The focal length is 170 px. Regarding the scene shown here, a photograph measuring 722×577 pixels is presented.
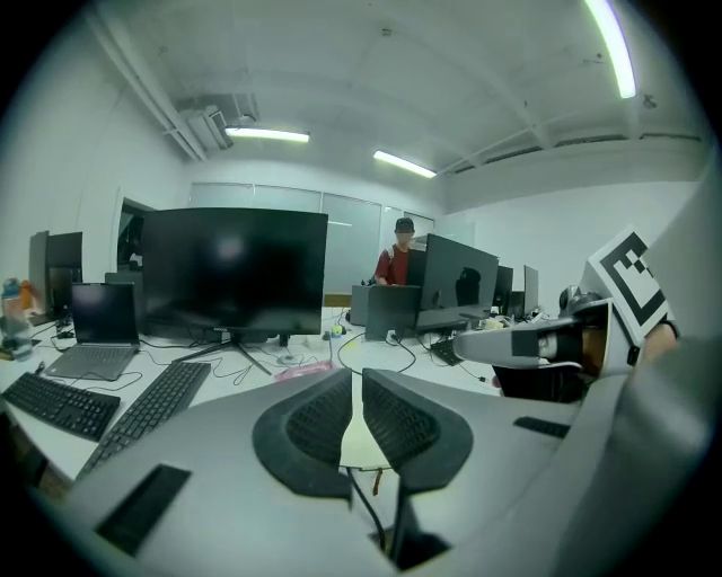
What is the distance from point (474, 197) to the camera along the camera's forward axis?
342.7cm

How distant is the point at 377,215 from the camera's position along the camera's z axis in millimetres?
3603

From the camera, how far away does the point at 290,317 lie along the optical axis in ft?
1.619

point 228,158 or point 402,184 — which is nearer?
point 228,158

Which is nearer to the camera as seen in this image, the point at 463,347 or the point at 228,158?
the point at 463,347

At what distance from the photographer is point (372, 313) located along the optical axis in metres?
0.726

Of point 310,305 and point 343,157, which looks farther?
point 343,157

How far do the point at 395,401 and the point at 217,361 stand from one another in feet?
2.023

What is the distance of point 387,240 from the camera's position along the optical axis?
3.734m

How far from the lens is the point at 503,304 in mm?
1259

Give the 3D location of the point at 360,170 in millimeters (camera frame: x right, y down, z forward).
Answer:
(15, -2507, 3338)

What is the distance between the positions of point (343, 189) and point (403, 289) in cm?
325.0

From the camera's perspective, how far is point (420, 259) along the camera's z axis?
1077 millimetres

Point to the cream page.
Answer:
(358, 446)

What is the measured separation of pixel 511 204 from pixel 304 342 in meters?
4.272

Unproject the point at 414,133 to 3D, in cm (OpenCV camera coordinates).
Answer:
(110.3, -306.1, 269.0)

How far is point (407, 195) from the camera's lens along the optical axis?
3826 mm

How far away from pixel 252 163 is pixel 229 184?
1.912 ft
